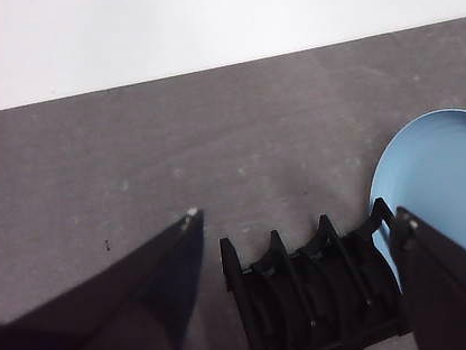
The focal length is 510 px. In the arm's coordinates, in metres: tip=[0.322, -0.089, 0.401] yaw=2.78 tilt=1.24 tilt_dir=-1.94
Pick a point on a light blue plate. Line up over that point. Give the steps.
Light blue plate: pixel (458, 190)
Going straight down, the gripper lands: below the image
Gap right in the image ≈ 0.165 m
Gap up in the image ≈ 0.272 m
Image right, in the arm's axes = (cos(yaw), sin(yaw)) = (cos(2.78), sin(2.78)) = (-0.935, 0.354)
Image up, in the arm's axes = (-sin(yaw), cos(yaw)) = (-0.354, -0.935)
Move = gap right × image right + gap up × image up = 0.165 × (-0.935, 0.354) + 0.272 × (-0.354, -0.935) = (-0.251, -0.196) m
New position = tip + move = (0.322, -0.089) + (-0.251, -0.196) = (0.071, -0.285) m
Distance to move = √((-0.251)² + (-0.196)²) = 0.318 m
Lined up before the move (within 0.02 m)? 0.318 ≥ 0.02, so no
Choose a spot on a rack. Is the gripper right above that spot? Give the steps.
Rack: pixel (313, 301)
Going straight down, the gripper lands: below the image
Gap right in the image ≈ 0.019 m
Gap up in the image ≈ 0.199 m
Image right, in the arm's axes = (cos(yaw), sin(yaw)) = (cos(2.78), sin(2.78)) = (-0.935, 0.354)
Image up, in the arm's axes = (-sin(yaw), cos(yaw)) = (-0.354, -0.935)
Move = gap right × image right + gap up × image up = 0.019 × (-0.935, 0.354) + 0.199 × (-0.354, -0.935) = (-0.088, -0.179) m
New position = tip + move = (0.322, -0.089) + (-0.088, -0.179) = (0.234, -0.268) m
Distance to move = √((-0.088)² + (-0.179)²) = 0.199 m
Lined up (within 0.02 m)? 0.199 ≥ 0.02, so no
